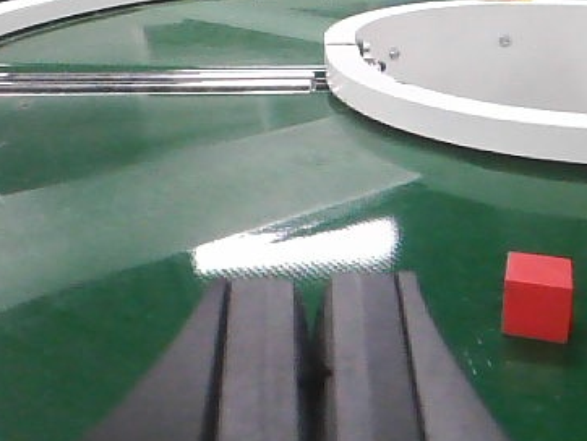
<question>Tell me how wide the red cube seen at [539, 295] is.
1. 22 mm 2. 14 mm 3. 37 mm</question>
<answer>3</answer>
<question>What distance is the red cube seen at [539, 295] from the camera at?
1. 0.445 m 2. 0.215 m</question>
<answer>1</answer>
